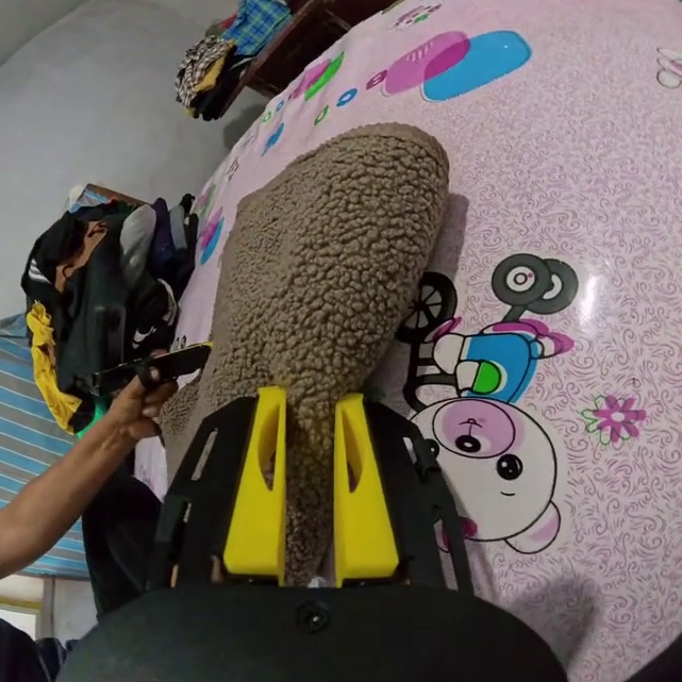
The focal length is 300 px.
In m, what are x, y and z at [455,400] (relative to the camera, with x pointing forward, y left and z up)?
(0.164, -0.067, -0.033)

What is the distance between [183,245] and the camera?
0.824 meters

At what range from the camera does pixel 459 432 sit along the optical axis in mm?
155

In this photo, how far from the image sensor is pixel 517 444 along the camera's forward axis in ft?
0.427

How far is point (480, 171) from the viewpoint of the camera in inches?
7.57

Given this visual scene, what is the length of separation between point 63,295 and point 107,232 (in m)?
0.224

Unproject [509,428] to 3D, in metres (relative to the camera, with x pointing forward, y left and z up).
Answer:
(0.136, -0.087, -0.042)

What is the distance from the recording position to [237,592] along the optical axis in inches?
1.57

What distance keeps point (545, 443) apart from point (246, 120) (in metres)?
3.370

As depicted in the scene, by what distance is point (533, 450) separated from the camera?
0.405ft

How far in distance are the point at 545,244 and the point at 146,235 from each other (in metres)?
0.974

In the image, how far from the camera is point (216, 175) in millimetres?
1034

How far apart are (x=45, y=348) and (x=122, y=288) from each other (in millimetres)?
431

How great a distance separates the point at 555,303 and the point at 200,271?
772 mm

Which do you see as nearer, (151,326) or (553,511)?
(553,511)

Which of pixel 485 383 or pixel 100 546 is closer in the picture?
pixel 485 383

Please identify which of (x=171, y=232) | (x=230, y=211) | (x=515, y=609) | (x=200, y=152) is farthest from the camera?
(x=200, y=152)

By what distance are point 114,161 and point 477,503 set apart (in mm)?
2835

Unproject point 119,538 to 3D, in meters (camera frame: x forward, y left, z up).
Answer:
(0.311, 0.341, -0.296)

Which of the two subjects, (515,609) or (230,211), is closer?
(515,609)

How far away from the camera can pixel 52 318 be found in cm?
60.8

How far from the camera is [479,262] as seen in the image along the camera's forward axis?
178mm

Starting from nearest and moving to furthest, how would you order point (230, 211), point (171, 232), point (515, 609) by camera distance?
1. point (515, 609)
2. point (230, 211)
3. point (171, 232)
